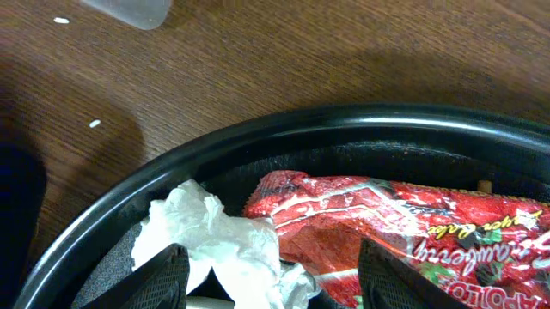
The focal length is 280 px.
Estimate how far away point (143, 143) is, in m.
0.13
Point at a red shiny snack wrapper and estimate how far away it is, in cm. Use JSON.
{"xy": [468, 236], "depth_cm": 10.6}
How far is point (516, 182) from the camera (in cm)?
11.4
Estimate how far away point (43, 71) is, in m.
0.13
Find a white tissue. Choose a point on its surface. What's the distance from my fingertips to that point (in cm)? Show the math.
Where the fingertips would meet: at (273, 253), depth: about 9.5 cm
White tissue: at (229, 243), depth: about 10.3 cm
Ahead = object depth - fingertip depth = 10.3 - 9.5 = 0.8 cm
Right of the fingertips: about -1.6 cm
Down from the fingertips: about -0.1 cm
Distance = sqrt(ahead^2 + right^2 + down^2) = sqrt(0.8^2 + (-1.6)^2 + (-0.1)^2) = 1.8 cm
